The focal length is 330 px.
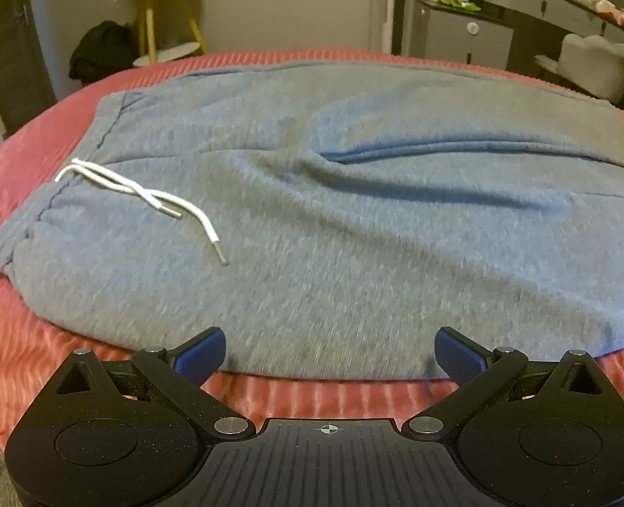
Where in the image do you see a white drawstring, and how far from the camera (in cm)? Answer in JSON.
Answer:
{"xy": [150, 196], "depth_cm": 23.7}

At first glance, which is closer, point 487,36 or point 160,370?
point 160,370

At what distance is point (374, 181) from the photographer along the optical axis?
219 millimetres

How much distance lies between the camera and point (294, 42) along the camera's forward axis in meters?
1.615

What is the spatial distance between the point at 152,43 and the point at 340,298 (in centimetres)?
173.8

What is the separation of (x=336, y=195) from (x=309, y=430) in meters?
0.176

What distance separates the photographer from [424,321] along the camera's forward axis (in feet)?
0.552

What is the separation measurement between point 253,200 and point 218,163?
56 millimetres

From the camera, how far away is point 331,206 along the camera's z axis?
21.0 centimetres

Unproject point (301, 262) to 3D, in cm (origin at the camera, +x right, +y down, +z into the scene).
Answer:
(-0.6, 0.5, 19.4)

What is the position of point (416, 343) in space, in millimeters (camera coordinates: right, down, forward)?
(54, 47, 162)

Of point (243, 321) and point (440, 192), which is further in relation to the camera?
point (440, 192)

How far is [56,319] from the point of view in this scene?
18.2 centimetres

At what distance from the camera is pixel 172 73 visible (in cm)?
51.7

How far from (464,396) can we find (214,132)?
11.13 inches

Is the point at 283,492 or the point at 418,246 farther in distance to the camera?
the point at 418,246

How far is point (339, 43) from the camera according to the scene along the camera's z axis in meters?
1.605

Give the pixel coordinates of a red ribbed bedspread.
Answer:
(13, 342)

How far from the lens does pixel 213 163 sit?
253 mm
